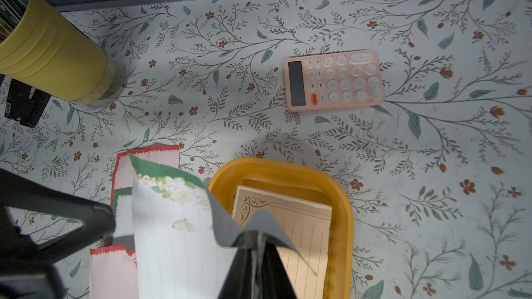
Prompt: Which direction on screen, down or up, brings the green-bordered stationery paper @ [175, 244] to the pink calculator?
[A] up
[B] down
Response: [A]

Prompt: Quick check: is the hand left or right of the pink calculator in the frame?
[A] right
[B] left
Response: [B]

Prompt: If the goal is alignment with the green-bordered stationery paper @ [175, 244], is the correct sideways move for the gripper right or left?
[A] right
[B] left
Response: [B]

